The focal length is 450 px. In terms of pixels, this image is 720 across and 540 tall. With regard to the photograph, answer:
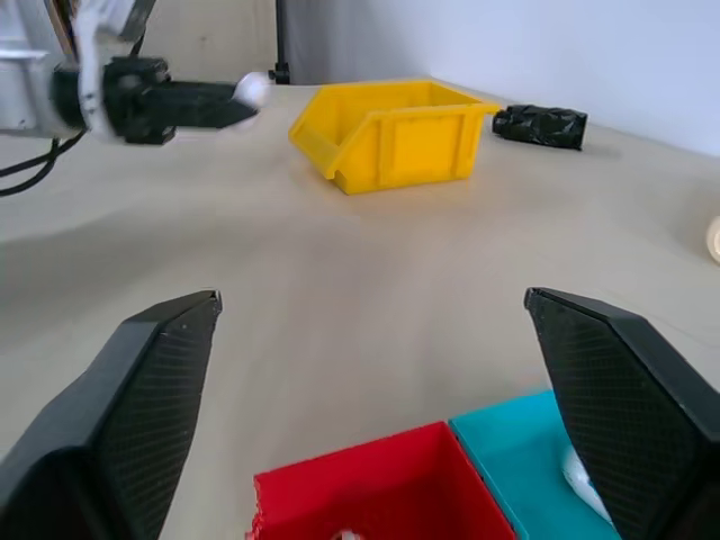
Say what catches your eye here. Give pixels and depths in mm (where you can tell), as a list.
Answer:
- blue tray (513,450)
- earbud (585,477)
- red tray (371,488): 165 mm

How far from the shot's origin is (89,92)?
260mm

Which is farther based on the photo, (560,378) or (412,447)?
(412,447)

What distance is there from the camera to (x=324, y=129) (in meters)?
0.47

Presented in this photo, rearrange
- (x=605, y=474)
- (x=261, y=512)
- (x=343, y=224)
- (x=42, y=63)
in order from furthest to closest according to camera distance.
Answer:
1. (x=343, y=224)
2. (x=42, y=63)
3. (x=261, y=512)
4. (x=605, y=474)

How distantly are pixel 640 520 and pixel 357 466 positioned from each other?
4.07 inches

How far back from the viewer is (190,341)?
8.4 centimetres

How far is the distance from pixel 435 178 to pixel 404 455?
1.057 ft

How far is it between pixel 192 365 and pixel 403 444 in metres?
0.10

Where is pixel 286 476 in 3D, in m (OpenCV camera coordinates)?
(-0.022, 0.067, 0.142)

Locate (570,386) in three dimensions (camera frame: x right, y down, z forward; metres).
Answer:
(0.041, 0.022, 0.084)

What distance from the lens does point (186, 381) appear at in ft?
0.26

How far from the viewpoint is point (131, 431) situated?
0.200 feet

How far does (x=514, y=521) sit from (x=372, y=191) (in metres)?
0.32

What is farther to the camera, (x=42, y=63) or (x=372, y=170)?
(x=372, y=170)

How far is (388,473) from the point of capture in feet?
0.54

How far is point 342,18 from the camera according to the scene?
111.2 centimetres

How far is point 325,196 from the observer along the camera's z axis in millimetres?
404
